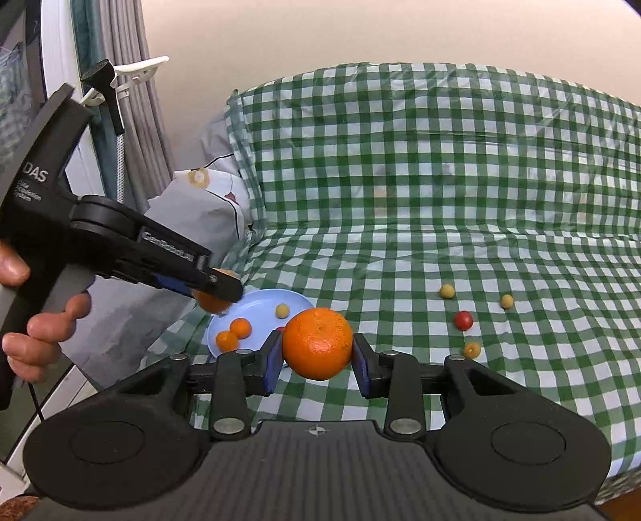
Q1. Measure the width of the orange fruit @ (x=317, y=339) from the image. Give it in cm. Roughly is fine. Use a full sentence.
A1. The orange fruit @ (x=317, y=339) is approximately 3 cm in width.

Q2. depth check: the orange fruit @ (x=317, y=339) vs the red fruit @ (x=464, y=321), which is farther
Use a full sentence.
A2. Between the orange fruit @ (x=317, y=339) and the red fruit @ (x=464, y=321), the one lying at greater depth is the red fruit.

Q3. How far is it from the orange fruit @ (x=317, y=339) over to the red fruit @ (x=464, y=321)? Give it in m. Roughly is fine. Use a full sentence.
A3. In the real scene, the orange fruit @ (x=317, y=339) and the red fruit @ (x=464, y=321) are separated by 0.41 m, point to point.

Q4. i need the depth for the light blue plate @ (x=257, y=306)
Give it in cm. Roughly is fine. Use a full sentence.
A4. In this image, the depth of the light blue plate @ (x=257, y=306) is roughly 55 cm.

